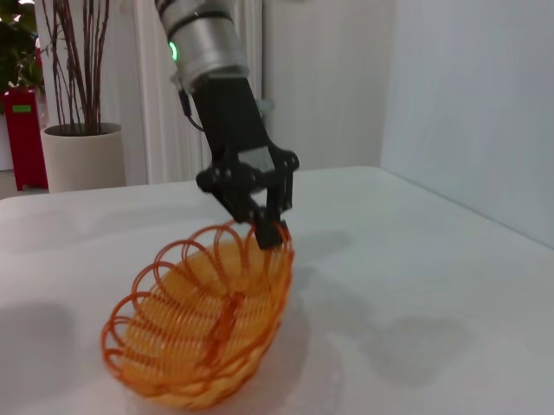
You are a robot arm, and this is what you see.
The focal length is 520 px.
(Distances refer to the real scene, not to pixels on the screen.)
- point 153,308 distance from point 173,123: 164.3cm.
- distance from camera to point 173,123: 197.6cm.
- estimated 3D distance, point 162,139 to point 83,322: 163.4cm.
- point 83,322 range from camera: 43.1cm.
- more distant: point 237,384 or point 63,327: Point 63,327.
